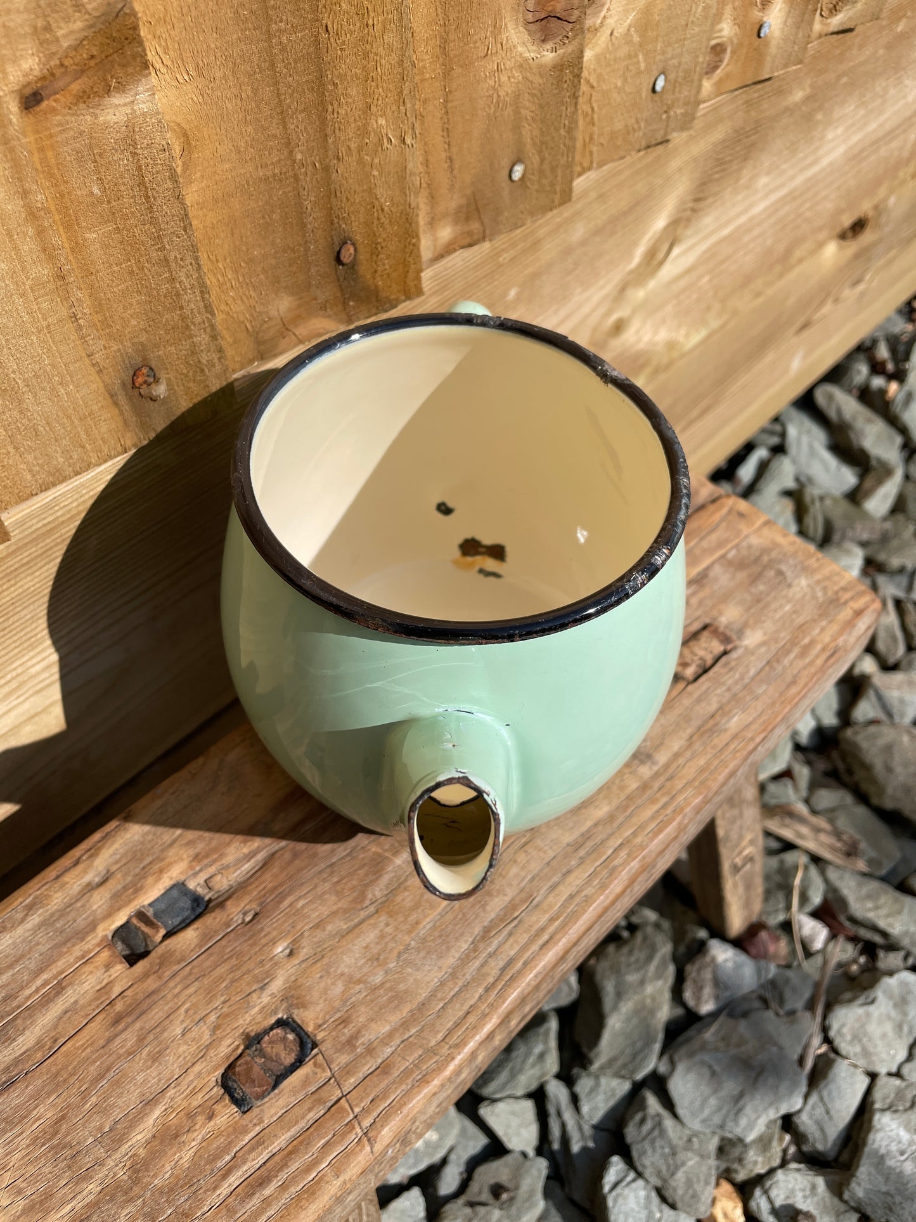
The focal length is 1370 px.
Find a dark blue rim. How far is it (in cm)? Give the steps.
Position in the image: (459, 626)
Edges: (232, 486), (686, 512)
Size in the image = √((686 - 232)² + (512 - 486)²) = 455 px
Actual size ≈ 12.4 cm
Distance from the camera = focal length · actual size / size in the image = 1370 · 12.4 / 455 = 37.3 cm
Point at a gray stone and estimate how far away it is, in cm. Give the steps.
Position in the image: (738, 1070)
Edges: (674, 1105), (810, 1029)
Size in the image = √((810 - 674)² + (1105 - 1029)²) = 156 px
Actual size ≈ 6.6 cm
Distance from the camera = focal length · actual size / size in the image = 1370 · 6.6 / 156 = 58.0 cm
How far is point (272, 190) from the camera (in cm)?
42.3
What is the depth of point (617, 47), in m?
0.49
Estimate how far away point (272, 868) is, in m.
0.45
